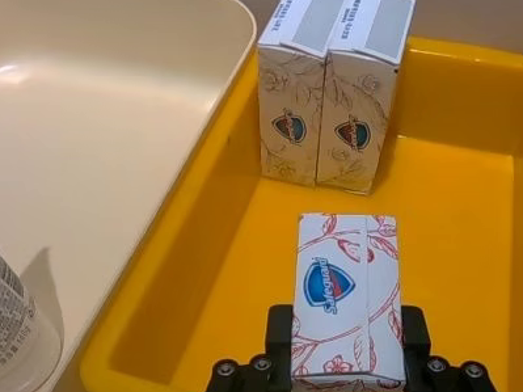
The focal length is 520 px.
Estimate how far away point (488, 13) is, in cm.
29.1
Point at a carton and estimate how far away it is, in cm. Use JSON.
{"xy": [295, 36], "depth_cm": 25.3}
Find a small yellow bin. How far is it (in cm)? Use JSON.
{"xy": [476, 180], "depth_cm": 33.2}
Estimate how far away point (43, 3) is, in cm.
36.4
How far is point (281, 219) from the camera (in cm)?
31.0
